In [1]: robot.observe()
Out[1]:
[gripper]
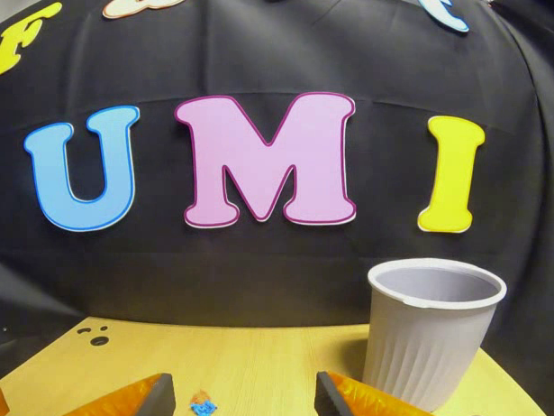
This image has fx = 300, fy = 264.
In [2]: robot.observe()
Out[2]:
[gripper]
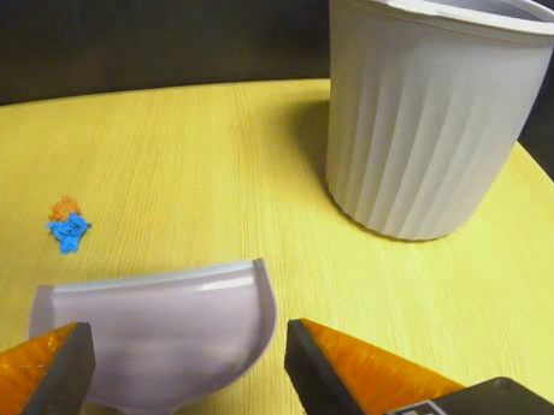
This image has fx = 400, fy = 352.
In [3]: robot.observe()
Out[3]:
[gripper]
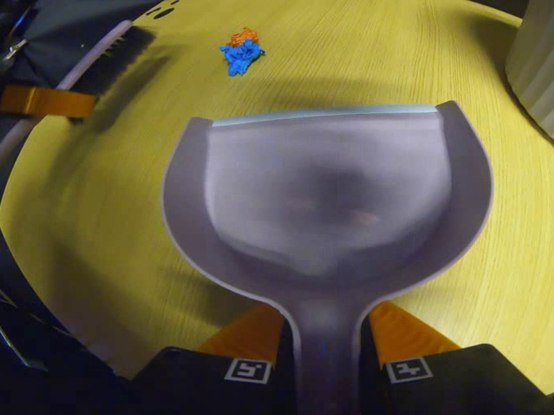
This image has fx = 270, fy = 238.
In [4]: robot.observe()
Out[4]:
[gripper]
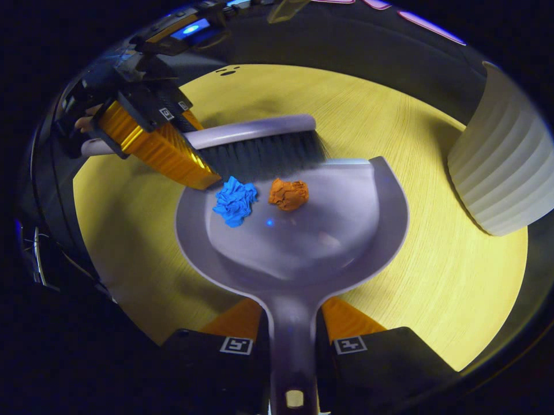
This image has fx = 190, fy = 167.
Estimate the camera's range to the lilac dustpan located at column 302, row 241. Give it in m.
0.173 m from the camera.
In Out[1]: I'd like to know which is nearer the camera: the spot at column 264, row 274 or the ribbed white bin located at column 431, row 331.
The ribbed white bin located at column 431, row 331, I think.
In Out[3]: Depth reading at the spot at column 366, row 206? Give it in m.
Its depth is about 0.157 m.
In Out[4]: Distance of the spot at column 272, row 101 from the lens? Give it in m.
0.315 m from the camera.
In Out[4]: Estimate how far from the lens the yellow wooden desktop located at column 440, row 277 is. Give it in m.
0.140 m.
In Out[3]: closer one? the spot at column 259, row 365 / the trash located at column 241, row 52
The spot at column 259, row 365, by the look of it.
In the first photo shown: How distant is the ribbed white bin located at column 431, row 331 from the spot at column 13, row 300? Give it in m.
Approximately 0.968 m.
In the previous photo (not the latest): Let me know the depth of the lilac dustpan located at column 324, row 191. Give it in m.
Close to 0.166 m.
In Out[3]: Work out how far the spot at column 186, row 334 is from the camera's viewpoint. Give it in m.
About 0.168 m.
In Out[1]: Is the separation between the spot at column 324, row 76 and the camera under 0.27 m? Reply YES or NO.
NO
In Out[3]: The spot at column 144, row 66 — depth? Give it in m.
Looks like 0.282 m.
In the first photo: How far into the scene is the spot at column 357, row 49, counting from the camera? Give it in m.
Around 0.590 m.
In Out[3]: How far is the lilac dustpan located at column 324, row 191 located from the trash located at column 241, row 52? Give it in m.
Looks like 0.180 m.
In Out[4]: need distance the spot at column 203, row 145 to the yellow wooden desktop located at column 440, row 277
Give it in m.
My estimate is 0.311 m.
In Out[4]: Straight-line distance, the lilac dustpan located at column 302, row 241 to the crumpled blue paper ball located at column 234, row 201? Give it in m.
~0.083 m
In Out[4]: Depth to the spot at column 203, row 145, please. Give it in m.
The spot at column 203, row 145 sits about 0.159 m away.
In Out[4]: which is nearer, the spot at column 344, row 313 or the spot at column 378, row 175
It's the spot at column 344, row 313.
